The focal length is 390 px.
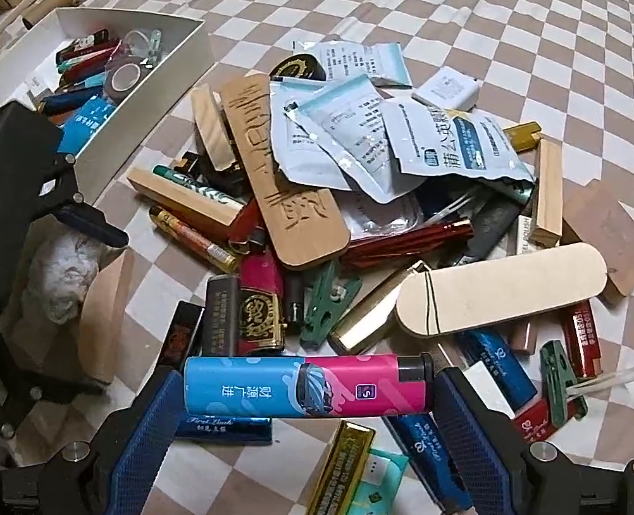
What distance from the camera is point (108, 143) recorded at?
0.863 feet

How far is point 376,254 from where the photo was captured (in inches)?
9.00

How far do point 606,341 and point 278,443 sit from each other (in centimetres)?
21.6

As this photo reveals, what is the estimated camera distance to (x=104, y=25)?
1.140 feet

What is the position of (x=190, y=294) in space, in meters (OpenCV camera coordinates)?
(-0.082, 0.024, 0.245)

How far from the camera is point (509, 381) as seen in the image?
196 millimetres

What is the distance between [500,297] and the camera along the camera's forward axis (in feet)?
0.638

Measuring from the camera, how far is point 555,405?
0.180 meters

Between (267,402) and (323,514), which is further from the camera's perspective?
(323,514)

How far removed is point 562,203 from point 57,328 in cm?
36.0

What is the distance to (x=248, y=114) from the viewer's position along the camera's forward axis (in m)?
0.266

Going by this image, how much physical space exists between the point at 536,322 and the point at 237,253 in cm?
18.8

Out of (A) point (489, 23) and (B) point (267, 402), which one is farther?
(A) point (489, 23)

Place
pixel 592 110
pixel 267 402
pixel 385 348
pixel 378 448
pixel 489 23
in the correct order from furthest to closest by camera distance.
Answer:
pixel 489 23
pixel 592 110
pixel 385 348
pixel 378 448
pixel 267 402

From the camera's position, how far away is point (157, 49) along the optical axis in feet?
1.072

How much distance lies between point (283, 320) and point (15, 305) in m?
0.211

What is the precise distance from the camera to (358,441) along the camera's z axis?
0.630 ft

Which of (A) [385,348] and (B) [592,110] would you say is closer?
(A) [385,348]

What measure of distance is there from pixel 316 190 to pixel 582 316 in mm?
185

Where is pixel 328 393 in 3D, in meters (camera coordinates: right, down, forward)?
(0.004, 0.041, 0.113)

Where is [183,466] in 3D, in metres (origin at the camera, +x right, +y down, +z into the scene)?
(-0.078, 0.122, 0.195)

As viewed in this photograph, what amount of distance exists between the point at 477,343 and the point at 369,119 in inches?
5.97

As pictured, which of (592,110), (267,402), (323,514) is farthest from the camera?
(592,110)
